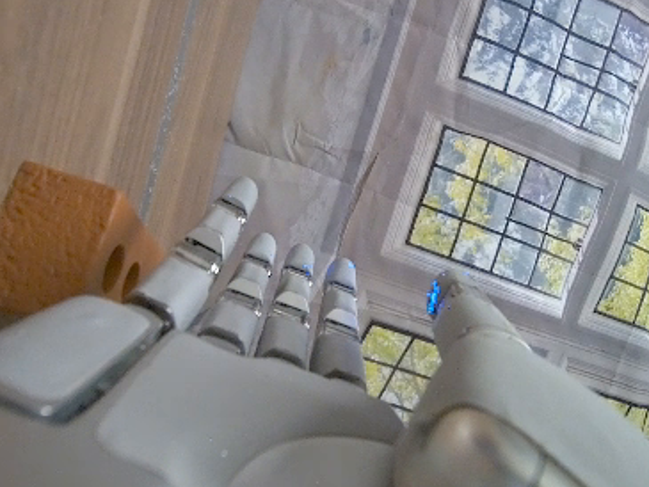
From this vantage point, how far off is the spot at pixel (306, 240)? Answer in m. No need to be exact.
It's roughly 0.56 m from the lens.
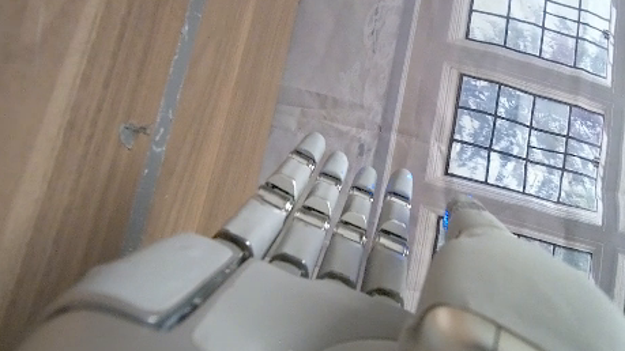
From this vantage point, how far off is the spot at pixel (373, 87)? Answer in m. No need to be exact.
It's roughly 0.52 m from the lens.
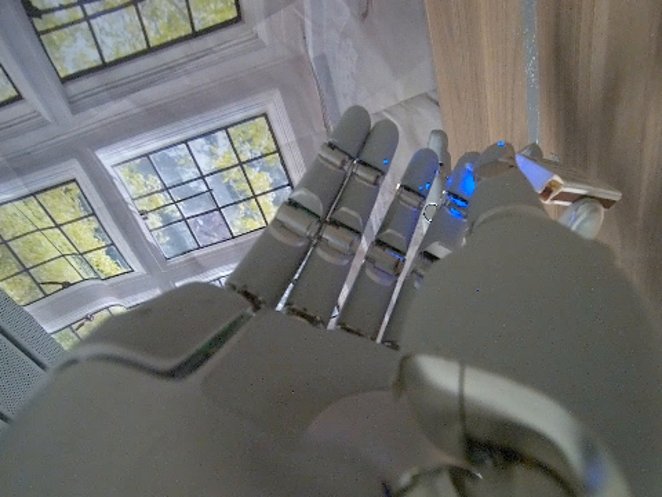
From this vantage point, how far off is the spot at pixel (173, 21)? Answer in m. No need to be exact.
It's roughly 0.47 m from the lens.
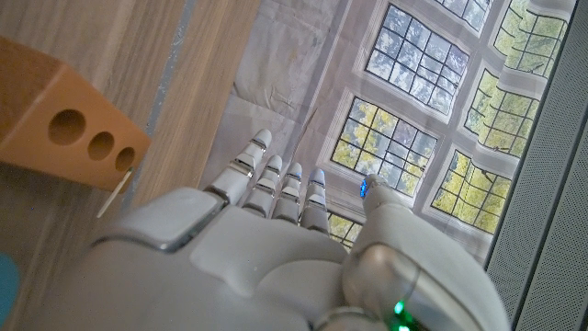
From this vantage point, how far off is the spot at pixel (530, 197)? Answer in m. No need to be exact.
It's roughly 1.09 m from the lens.
